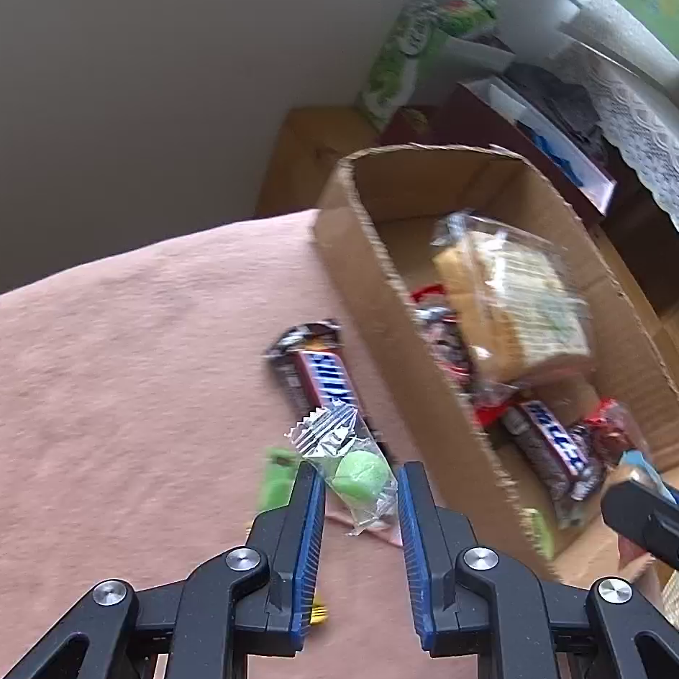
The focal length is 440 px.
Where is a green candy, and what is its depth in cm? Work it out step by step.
Location: (363, 475)
Edge pixels: (345, 498), (378, 454)
Apparent size = √((378 - 345)² + (498 - 454)²) = 55 px
True size ≈ 1.5 cm
Distance = focal length × true size / apparent size = 440 × 1.5 / 55 = 12.0 cm
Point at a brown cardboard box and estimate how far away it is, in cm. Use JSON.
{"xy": [383, 199], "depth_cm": 26.2}
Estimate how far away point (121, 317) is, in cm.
19.5
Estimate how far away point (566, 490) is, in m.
0.222
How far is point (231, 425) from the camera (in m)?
0.198
